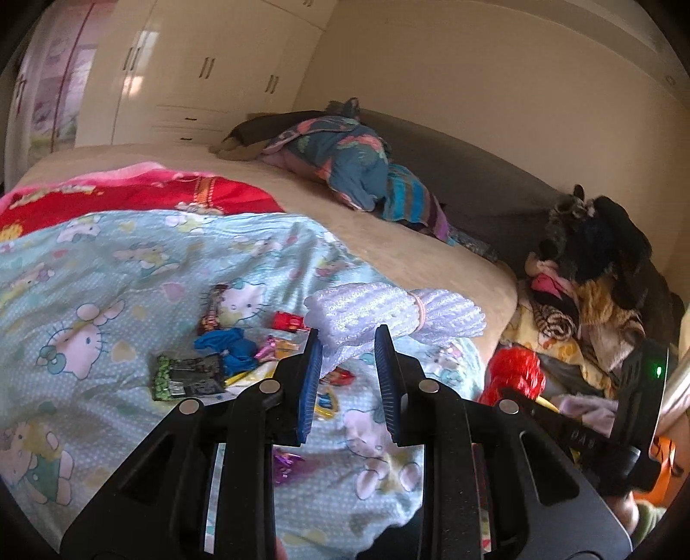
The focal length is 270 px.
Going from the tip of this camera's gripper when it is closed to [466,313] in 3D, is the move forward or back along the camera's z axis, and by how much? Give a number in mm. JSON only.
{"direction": "forward", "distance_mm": 34}

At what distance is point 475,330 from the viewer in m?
0.167

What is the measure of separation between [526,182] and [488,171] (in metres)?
0.268

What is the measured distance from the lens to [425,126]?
5.972 ft

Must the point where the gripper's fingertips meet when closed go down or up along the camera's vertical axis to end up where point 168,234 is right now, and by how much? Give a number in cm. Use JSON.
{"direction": "up", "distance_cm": 10.8}

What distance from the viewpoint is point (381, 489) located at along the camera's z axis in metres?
0.196

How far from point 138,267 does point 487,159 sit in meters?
1.889

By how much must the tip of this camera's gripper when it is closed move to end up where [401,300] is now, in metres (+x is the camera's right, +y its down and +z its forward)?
(0.031, -0.021, 0.013)

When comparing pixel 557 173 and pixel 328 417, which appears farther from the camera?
pixel 557 173

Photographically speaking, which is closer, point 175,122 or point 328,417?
point 328,417

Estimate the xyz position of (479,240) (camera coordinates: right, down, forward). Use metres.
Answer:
(0.810, -0.204, 1.451)

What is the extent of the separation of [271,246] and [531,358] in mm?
492

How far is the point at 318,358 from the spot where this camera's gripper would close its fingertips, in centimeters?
3.1

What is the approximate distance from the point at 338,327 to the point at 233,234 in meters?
0.473

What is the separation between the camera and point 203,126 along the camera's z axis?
2093mm

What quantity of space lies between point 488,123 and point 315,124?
126.8cm

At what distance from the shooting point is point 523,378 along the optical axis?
0.180 m

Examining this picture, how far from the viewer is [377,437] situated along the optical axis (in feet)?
0.843

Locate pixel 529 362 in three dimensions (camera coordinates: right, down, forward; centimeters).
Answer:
(17.0, 8.1, 19.1)

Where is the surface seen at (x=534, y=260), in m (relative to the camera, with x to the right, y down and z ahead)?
(0.923, -0.068, 1.054)

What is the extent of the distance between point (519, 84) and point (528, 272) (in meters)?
1.455

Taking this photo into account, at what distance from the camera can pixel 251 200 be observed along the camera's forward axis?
0.671 metres

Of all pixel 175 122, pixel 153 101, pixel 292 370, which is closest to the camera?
pixel 292 370

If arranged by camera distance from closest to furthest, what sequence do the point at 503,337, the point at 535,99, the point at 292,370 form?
the point at 292,370 → the point at 503,337 → the point at 535,99

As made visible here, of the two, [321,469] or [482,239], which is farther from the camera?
[482,239]

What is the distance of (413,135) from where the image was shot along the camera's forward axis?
5.661 ft

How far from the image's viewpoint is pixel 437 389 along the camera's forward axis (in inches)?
2.87
